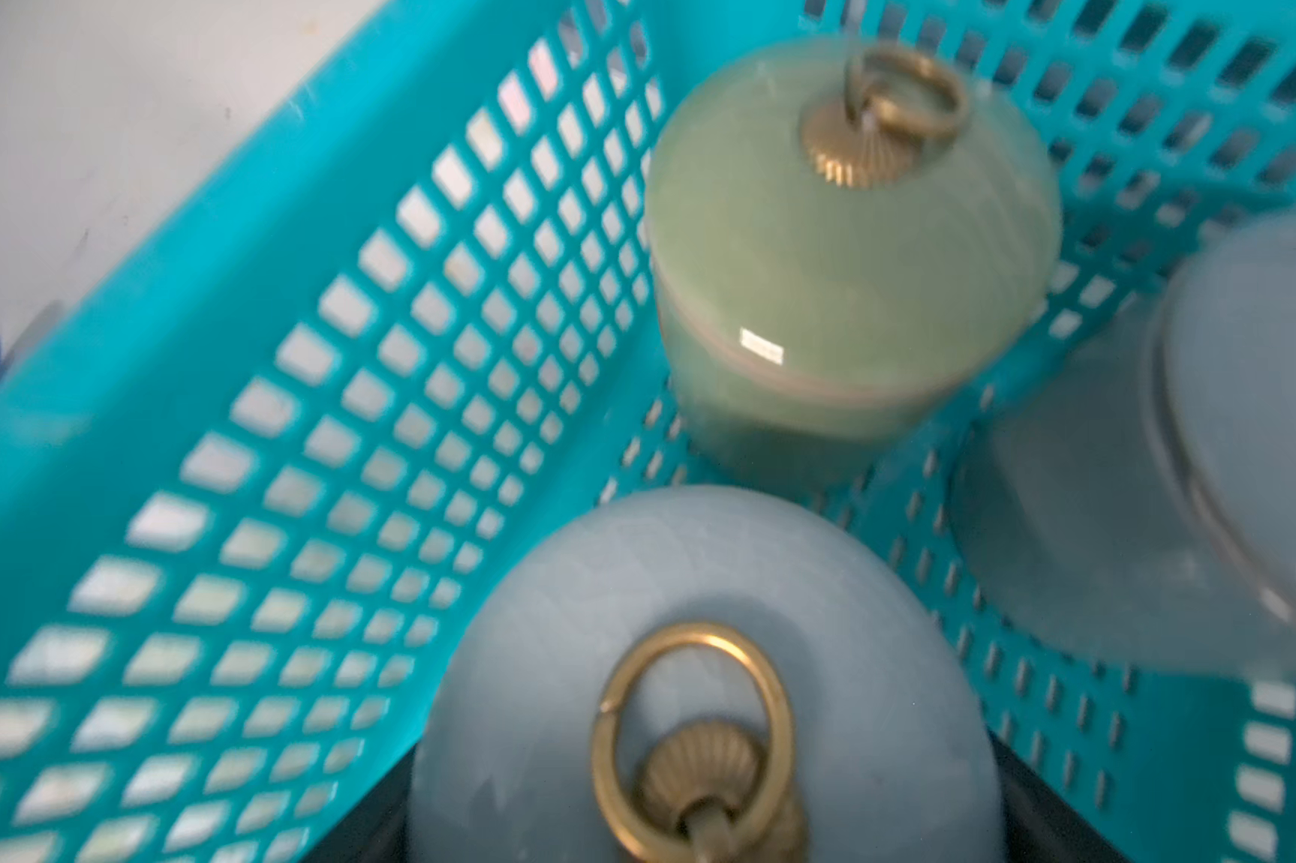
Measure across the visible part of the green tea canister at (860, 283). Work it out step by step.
Real size ~ 7.3 cm
Edges: (694, 89), (952, 390)
Apparent size = sqrt((952 - 694)**2 + (390 - 89)**2) = 396 px
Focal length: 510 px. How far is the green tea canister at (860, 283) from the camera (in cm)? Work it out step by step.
Distance = focal length * real size / apparent size = 510 * 7.3 / 396 = 9.4 cm
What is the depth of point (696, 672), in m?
0.062
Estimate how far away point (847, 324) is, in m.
0.085
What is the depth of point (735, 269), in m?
0.087
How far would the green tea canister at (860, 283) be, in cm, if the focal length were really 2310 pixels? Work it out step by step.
Distance = focal length * real size / apparent size = 2310 * 7.3 / 396 = 42.6 cm
